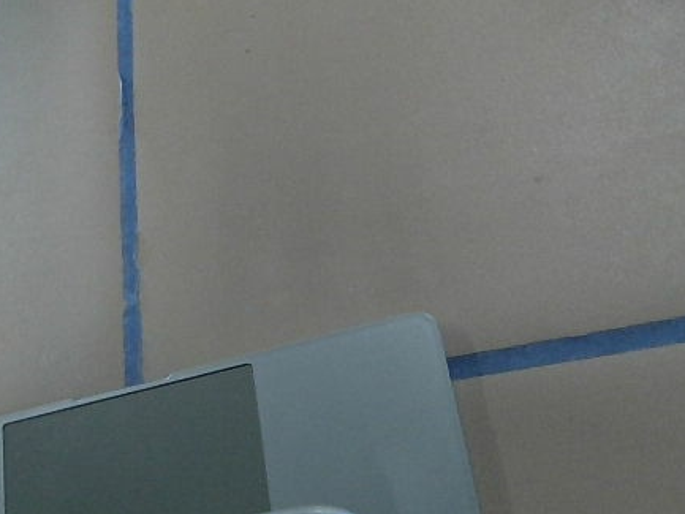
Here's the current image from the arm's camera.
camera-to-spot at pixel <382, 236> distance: 335 mm
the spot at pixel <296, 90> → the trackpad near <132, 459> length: 197 mm
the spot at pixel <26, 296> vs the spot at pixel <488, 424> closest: the spot at pixel <488, 424>
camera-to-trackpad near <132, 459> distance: 328 mm
